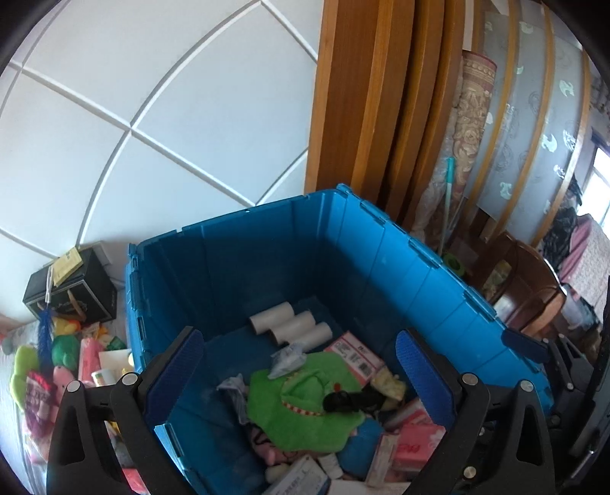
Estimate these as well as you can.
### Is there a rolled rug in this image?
Yes

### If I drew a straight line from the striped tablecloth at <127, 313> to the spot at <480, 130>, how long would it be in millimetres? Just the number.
No striped tablecloth visible

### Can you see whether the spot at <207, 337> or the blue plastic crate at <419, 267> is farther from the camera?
spot at <207, 337>

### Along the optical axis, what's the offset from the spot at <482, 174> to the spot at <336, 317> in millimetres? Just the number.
-375

